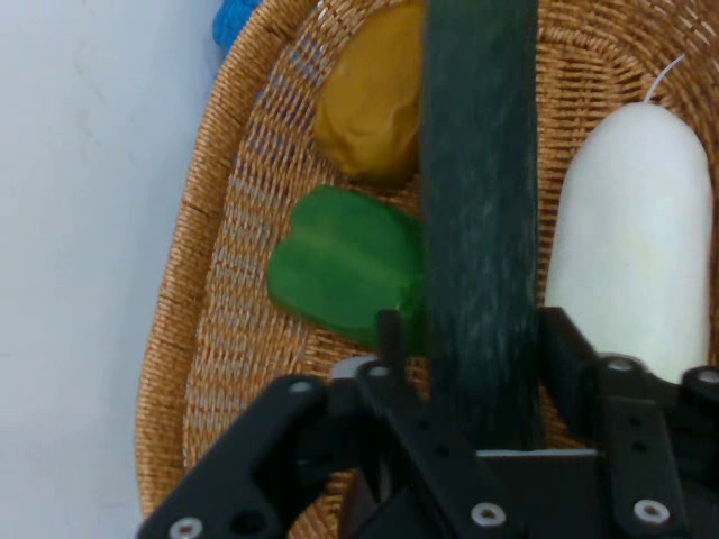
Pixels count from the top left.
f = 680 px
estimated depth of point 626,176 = 10in
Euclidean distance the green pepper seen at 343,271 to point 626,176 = 5in
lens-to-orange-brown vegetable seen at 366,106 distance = 12in
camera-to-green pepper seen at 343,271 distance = 11in
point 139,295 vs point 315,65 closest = Point 315,65
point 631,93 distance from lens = 12in
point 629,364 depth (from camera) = 6in
